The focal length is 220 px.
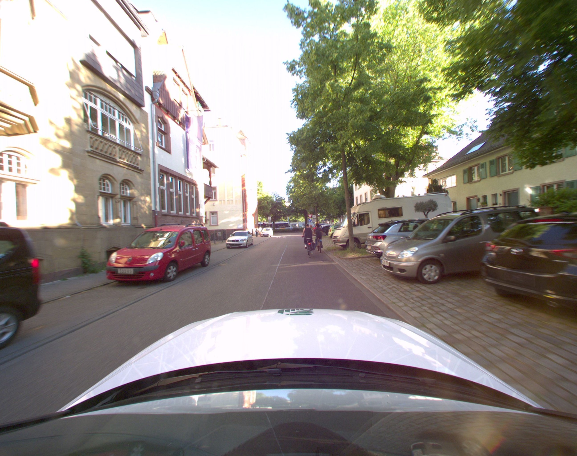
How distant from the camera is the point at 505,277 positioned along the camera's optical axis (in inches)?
135

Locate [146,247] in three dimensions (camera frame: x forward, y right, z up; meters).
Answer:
(6.95, -4.70, -0.67)

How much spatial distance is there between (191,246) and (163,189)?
705 cm

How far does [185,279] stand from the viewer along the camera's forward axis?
7.33 m

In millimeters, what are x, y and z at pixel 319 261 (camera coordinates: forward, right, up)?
(9995, 1272, -1573)

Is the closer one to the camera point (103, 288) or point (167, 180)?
point (103, 288)

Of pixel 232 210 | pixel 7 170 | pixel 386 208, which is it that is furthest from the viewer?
pixel 232 210

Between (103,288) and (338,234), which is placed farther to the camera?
(338,234)

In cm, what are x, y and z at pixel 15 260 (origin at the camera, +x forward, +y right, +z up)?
(335, -430, -51)

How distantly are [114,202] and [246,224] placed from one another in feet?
83.1

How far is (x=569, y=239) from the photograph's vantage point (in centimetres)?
294

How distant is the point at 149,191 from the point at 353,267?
11.2 meters

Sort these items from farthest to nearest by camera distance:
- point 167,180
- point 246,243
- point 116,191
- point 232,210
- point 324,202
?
point 232,210, point 324,202, point 246,243, point 167,180, point 116,191

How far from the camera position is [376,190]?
67.0 ft

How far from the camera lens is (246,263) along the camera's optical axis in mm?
10144

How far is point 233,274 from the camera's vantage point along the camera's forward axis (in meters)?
7.53

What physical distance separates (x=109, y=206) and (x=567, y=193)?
832 inches

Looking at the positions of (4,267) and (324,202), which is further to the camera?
(324,202)

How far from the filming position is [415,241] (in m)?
5.53

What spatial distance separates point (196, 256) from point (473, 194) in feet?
76.7

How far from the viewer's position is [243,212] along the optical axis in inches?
1372

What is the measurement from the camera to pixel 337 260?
980 centimetres

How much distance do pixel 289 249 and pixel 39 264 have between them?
12.4 m
